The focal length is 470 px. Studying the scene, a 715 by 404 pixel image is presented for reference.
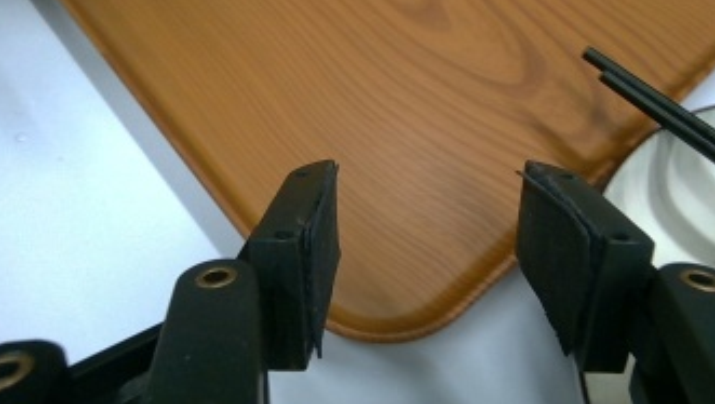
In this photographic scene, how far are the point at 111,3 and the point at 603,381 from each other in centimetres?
21.8

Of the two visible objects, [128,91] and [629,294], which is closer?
[629,294]

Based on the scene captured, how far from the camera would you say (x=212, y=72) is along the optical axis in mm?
183

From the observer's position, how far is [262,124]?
0.568ft

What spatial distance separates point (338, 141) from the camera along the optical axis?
0.171 meters

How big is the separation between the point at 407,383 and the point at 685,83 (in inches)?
6.40

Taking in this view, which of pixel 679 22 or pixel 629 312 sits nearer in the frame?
pixel 629 312

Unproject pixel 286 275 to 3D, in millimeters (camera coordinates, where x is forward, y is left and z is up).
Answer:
(76, 11, -12)

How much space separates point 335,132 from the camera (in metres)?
0.173

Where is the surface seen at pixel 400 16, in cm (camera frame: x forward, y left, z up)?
(19.8, -1.9, 8.0)

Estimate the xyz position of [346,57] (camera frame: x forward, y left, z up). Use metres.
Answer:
(0.188, 0.004, 0.059)

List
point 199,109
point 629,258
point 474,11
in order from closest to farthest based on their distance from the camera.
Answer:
1. point 629,258
2. point 199,109
3. point 474,11

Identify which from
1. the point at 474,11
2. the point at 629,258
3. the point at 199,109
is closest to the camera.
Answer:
the point at 629,258

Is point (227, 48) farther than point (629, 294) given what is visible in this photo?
Yes

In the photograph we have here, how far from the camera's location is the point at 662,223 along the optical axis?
0.493 ft

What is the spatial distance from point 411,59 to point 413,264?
0.086m

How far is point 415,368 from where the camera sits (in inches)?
5.51

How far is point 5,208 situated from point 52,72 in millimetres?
57

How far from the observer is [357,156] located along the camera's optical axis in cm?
16.8

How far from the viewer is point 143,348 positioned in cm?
7.1

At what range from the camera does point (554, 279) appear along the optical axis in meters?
0.087

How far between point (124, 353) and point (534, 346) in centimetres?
11.7

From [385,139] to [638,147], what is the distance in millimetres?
84
